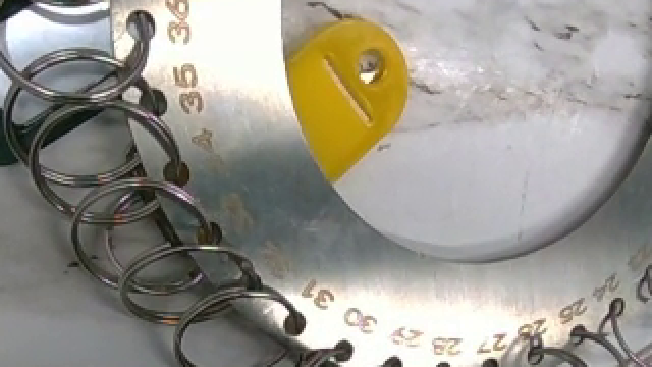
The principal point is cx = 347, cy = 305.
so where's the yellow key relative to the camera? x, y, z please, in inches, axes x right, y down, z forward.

(0.0, -1.6, 5.4)

